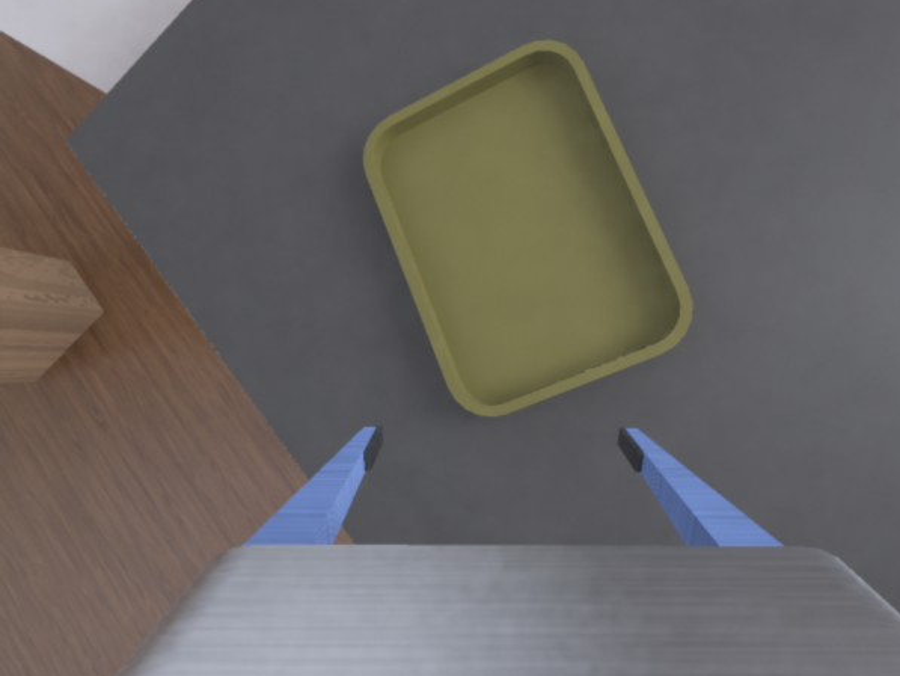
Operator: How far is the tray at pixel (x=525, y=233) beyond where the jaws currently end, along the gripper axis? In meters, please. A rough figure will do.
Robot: Looks like 0.12m.
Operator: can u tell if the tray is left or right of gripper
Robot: I'm going with right.
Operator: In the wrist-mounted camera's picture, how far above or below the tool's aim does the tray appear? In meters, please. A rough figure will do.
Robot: A correction of 0.08m up.
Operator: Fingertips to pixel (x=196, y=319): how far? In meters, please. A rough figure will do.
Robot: Something like 0.27m.
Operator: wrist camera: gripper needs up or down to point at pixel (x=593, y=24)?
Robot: The gripper should go up.
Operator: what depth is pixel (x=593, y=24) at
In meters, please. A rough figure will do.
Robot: Looks like 0.26m.
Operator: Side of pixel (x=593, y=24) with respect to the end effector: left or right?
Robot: For pixel (x=593, y=24), it's right.
